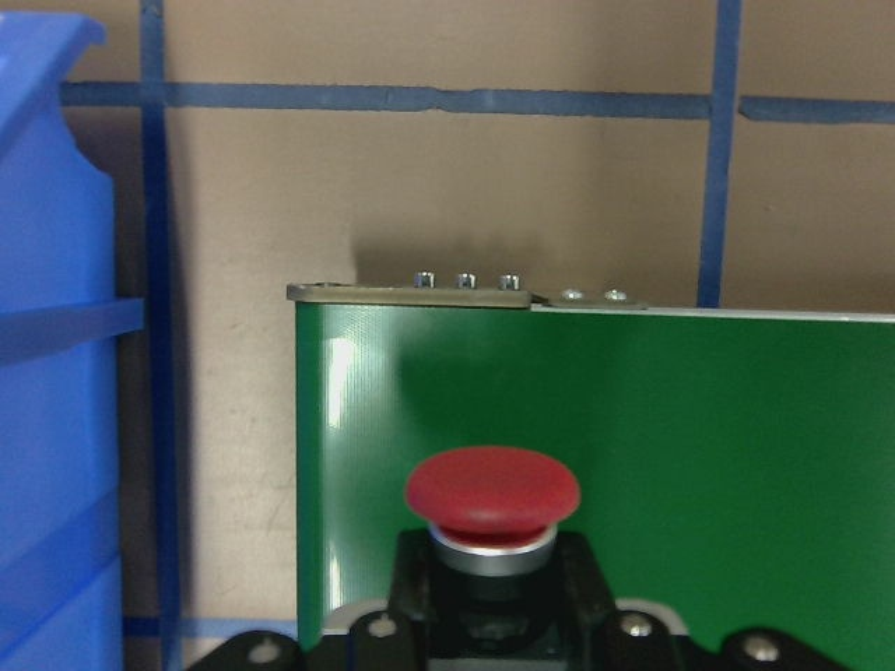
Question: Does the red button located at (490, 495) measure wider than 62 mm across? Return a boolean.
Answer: False

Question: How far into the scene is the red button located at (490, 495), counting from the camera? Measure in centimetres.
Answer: 14.7

